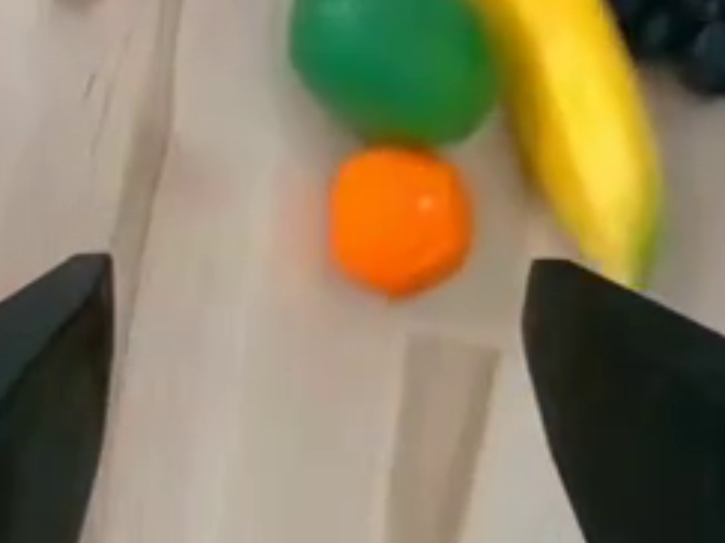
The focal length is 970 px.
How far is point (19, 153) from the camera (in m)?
0.27
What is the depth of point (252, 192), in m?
0.29
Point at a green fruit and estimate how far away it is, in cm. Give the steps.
Pixel: (395, 67)
Edges: (290, 46), (487, 46)
Size in pixels = 487 - 290 = 197 px
True size ≈ 5.6 cm
Depth = focal length × true size / size in pixels = 970 × 5.6 / 197 = 27.6 cm
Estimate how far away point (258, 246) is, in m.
0.28
